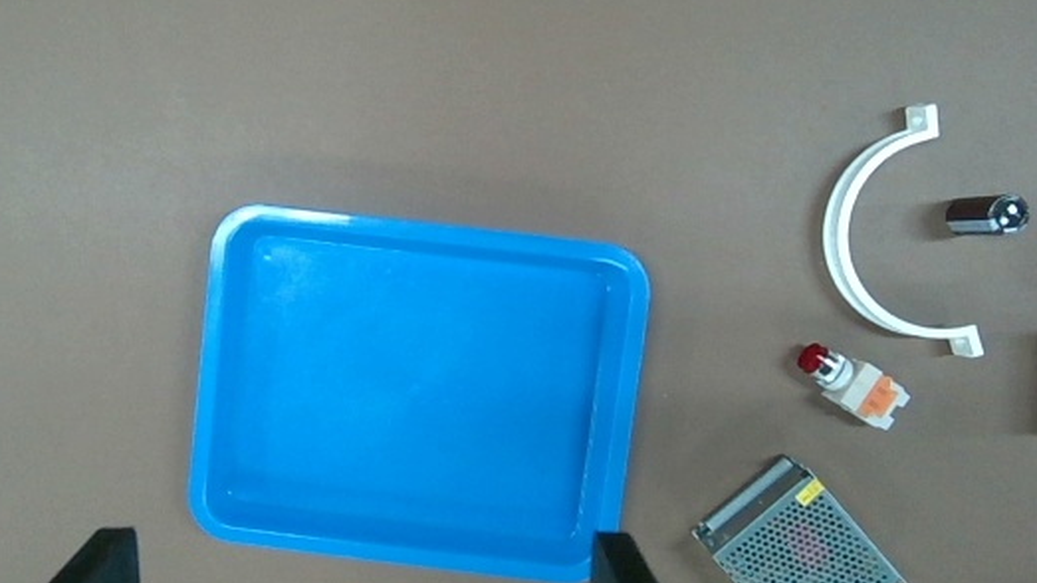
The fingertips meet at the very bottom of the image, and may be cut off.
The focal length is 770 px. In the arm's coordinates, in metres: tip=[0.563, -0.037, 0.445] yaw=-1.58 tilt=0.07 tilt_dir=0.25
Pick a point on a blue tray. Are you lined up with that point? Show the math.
Blue tray: at (417, 385)
Going straight down, the gripper lands at: (411, 350)
Gap right in the image ≈ 0.004 m
Gap up in the image ≈ -0.028 m
Image right, in the arm's axes = (cos(yaw), sin(yaw)) = (cos(-1.58), sin(-1.58)) = (-0.009, -1.000)
Image up, in the arm's axes = (-sin(yaw), cos(yaw)) = (1.000, -0.009)
Move = gap right * image right + gap up * image up = 0.004 * (-0.009, -1.000) + (-0.028) * (1.000, -0.009) = (-0.028, -0.004) m
Goal = tip + move = (0.563, -0.037) + (-0.028, -0.004) = (0.535, -0.041) m
Distance to move = sqrt((-0.028)^2 + (-0.004)^2) = 0.028 m
Lined up (within 0.02 m)? 0.028 >= 0.02, so no
